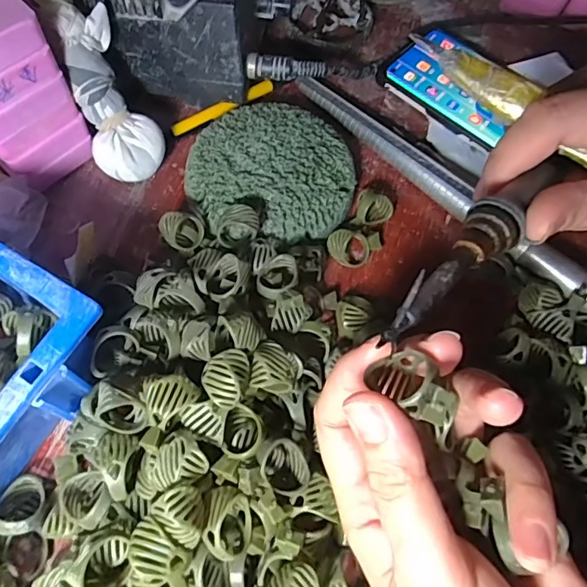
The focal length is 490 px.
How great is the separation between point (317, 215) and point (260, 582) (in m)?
0.18

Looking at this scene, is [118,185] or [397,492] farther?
[118,185]

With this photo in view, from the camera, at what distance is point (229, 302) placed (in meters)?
0.25

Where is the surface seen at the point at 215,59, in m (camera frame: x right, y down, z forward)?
(-0.050, -0.149, 0.286)

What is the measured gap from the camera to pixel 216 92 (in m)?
0.32

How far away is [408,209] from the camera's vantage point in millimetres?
324

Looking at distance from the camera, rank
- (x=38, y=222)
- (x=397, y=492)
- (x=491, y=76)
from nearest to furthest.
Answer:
(x=397, y=492) → (x=491, y=76) → (x=38, y=222)

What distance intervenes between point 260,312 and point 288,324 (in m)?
0.02

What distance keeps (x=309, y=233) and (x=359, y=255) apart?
0.120 feet

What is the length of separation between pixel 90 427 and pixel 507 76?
241mm

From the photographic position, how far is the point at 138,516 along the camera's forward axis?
0.22 metres

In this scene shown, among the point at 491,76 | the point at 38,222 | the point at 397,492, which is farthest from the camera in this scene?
the point at 38,222

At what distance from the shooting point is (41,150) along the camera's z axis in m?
0.27

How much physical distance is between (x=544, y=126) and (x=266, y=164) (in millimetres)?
152

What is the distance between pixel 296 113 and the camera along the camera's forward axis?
31.4 centimetres

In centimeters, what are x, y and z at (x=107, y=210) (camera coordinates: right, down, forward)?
(-12.0, -5.5, 30.0)

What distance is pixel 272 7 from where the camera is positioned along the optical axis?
11.98 inches

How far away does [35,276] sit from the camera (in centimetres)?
19.9

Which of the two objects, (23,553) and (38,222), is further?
(38,222)

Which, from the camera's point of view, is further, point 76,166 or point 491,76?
point 76,166

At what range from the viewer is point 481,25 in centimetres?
39.1

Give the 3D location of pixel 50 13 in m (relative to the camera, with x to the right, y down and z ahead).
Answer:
(-0.133, -0.153, 0.237)

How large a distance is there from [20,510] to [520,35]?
1.559ft
